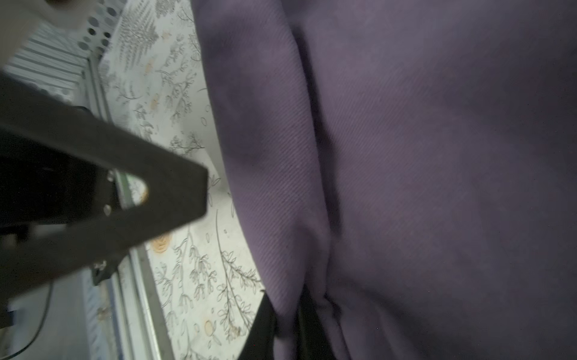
Let me know the depth of the spot at pixel <218, 282>. No need to be exact. Tell me briefly.
I'd estimate 0.15 meters.
Which is closest to the camera between the spot at pixel <195, 241> and the spot at pixel <353, 175>? Tell me briefly.
The nearer one is the spot at pixel <353, 175>.
For this image, determine the depth of the spot at pixel <69, 320>. No need to be exact. Tell me briefly.
0.28 meters.
Measured from the camera, is the spot at pixel <298, 76> farther than the spot at pixel <101, 91>? Return a boolean.
False
